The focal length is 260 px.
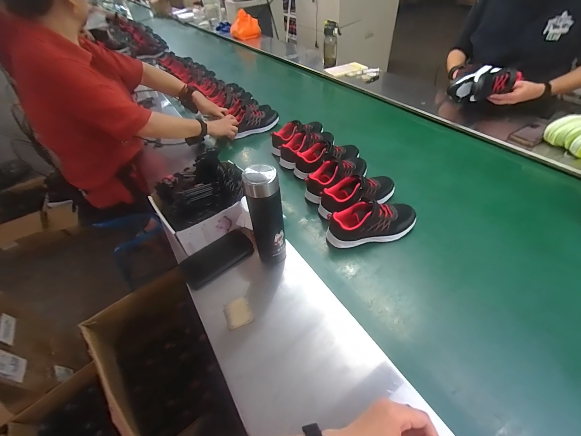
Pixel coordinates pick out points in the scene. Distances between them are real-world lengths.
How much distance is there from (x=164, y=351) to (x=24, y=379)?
455mm

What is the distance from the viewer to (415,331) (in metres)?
0.486

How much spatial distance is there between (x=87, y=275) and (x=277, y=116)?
1.185 metres

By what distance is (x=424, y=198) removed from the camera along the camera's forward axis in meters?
0.702

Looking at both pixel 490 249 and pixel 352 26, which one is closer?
pixel 490 249

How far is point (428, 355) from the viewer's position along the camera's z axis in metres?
0.457

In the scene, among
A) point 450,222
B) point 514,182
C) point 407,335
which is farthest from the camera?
point 514,182

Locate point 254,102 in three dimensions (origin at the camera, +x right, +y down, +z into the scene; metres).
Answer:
(-0.155, -0.491, 1.125)

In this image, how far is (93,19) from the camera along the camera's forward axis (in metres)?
1.781

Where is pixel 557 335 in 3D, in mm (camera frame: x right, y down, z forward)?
(459, 201, 454)

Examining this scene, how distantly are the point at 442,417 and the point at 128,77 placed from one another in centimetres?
119.9

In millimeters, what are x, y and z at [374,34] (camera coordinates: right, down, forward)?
(692, -1500, 2162)

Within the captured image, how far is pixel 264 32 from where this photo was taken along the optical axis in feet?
7.507

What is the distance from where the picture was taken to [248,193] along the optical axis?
18.09 inches

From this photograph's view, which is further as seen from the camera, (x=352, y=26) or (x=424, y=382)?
(x=352, y=26)

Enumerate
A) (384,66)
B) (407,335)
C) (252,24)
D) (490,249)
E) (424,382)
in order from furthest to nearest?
(384,66)
(252,24)
(490,249)
(407,335)
(424,382)

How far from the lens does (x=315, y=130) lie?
937mm

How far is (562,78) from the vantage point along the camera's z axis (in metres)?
0.852

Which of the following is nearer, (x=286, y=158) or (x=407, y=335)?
(x=407, y=335)

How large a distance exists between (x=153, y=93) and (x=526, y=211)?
147.1 cm

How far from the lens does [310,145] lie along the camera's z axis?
84.1 cm

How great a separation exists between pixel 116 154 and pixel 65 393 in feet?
2.793

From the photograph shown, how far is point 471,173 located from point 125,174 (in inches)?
43.36
